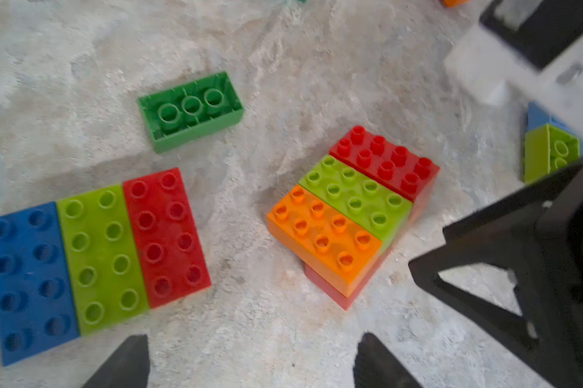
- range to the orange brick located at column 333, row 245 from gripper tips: 9.5cm.
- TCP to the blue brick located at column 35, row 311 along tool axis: 3.7cm.
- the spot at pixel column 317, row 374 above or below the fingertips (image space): Below.
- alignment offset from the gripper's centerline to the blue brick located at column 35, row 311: 9.6cm left, 3.2cm down.
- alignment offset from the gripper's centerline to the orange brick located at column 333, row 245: 4.5cm right, 3.2cm down.
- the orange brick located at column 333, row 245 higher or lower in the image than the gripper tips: Higher.
